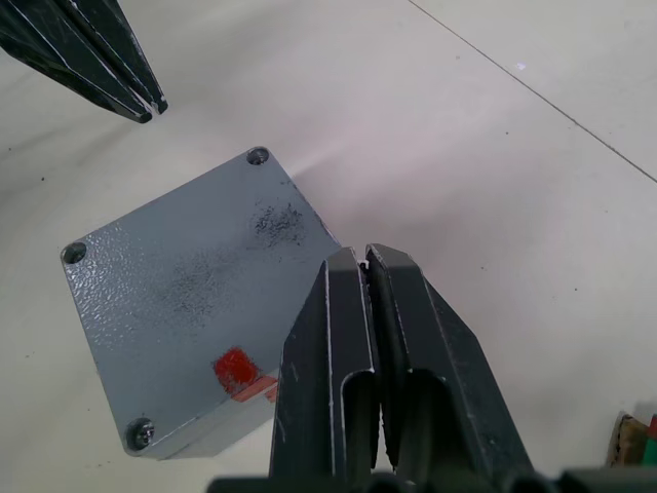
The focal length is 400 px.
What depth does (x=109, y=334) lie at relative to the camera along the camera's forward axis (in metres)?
0.11

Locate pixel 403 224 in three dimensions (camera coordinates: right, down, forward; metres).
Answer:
(0.036, -0.009, 0.190)

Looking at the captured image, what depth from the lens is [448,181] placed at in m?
0.20

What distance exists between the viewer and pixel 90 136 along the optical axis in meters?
0.24

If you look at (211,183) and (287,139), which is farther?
(287,139)

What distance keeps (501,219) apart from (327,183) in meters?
0.09

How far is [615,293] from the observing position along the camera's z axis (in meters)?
0.16

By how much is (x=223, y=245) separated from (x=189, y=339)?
1.16 inches

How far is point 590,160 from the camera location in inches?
7.84

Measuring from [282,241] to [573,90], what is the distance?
0.20m

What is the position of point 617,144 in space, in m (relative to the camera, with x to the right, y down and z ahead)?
(0.148, -0.051, 0.203)

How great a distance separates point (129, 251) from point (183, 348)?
0.04 m

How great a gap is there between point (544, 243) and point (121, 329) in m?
0.17

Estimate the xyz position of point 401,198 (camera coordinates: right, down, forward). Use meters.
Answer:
(0.036, -0.022, 0.198)

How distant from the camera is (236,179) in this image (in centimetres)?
13.5

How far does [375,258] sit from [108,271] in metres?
0.08

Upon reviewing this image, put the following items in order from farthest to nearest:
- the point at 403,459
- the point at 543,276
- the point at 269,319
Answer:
the point at 543,276
the point at 269,319
the point at 403,459

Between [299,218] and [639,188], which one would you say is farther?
[639,188]

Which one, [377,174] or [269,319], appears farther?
[377,174]

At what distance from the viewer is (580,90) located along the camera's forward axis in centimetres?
22.2

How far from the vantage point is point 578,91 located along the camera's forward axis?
0.22 metres

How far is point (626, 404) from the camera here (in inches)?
5.65

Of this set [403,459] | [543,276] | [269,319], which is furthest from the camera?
[543,276]
